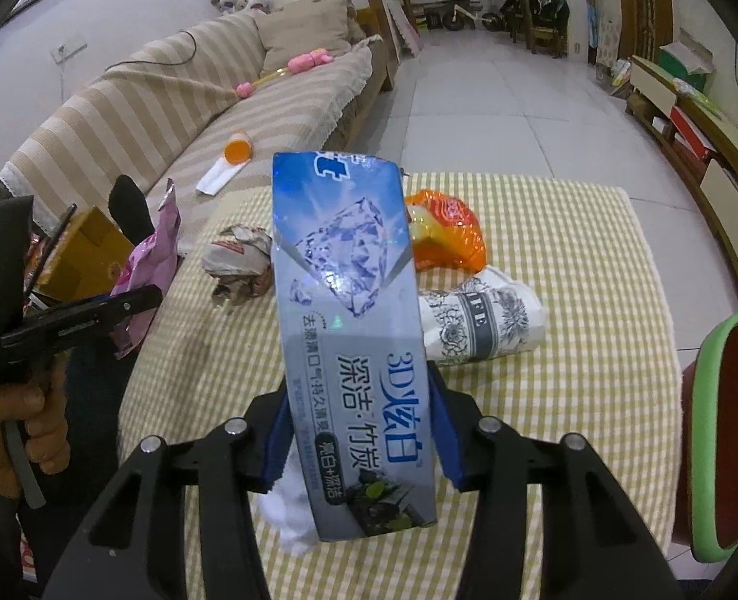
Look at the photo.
**Question:** Compute the norm of the vector from the bench located at column 583, row 259 to the blue toothpaste box located at column 350, row 319.
(A) 14.4 centimeters
(B) 23.2 centimeters
**Answer:** B

**Question:** Find the distance between the bench located at column 583, row 259 and the camera.
(A) 21.5 centimeters
(B) 41.8 centimeters
**Answer:** A

**Question:** What's the camera depth reading for the blue toothpaste box located at column 350, row 319?
(A) 15.7 centimeters
(B) 9.8 centimeters
(C) 25.1 centimeters
(D) 40.2 centimeters
**Answer:** B

**Question:** how far apart the point at column 424, row 321 and the point at column 241, row 93
(A) 255.3 centimeters
(B) 135.5 centimeters
(C) 71.9 centimeters
**Answer:** B

**Question:** Taking 50 centimeters as the threshold, is the point at column 241, row 93 beyond it from the camera?
(A) Yes
(B) No
**Answer:** A

